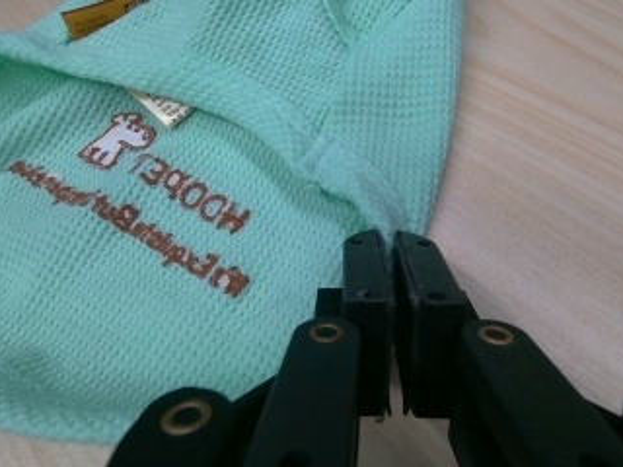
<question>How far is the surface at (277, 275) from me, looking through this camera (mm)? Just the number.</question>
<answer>100</answer>
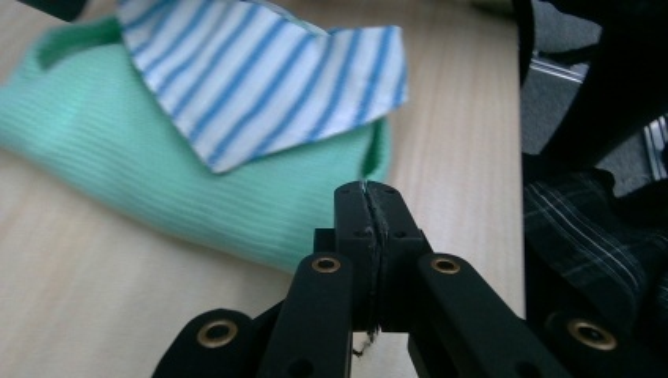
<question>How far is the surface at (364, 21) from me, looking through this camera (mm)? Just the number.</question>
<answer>222</answer>
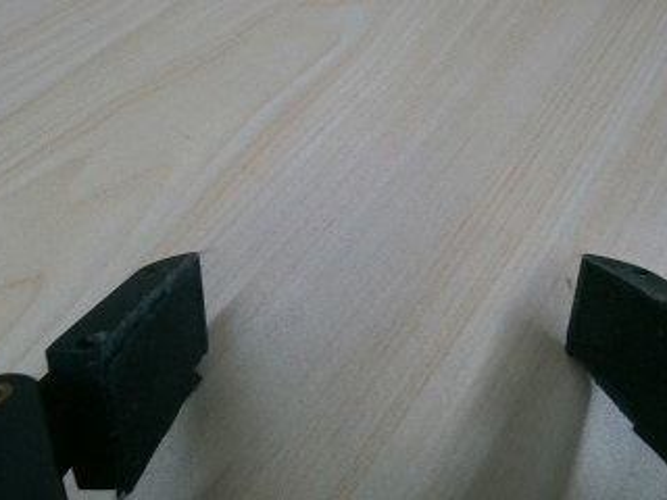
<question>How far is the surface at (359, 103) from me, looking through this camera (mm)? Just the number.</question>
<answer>137</answer>
